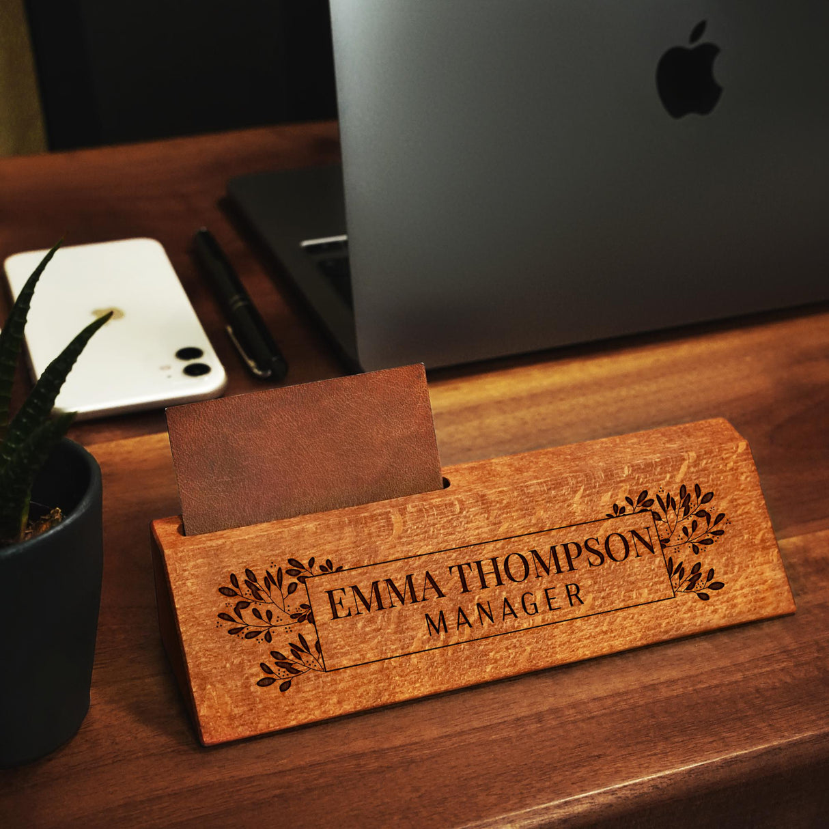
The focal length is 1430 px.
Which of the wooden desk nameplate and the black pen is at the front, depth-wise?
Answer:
The wooden desk nameplate.
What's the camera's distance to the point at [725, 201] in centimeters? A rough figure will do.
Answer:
61 cm or so.
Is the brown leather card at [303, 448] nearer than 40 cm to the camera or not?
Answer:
no
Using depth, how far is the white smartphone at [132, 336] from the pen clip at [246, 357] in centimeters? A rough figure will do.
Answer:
About 5 cm apart.
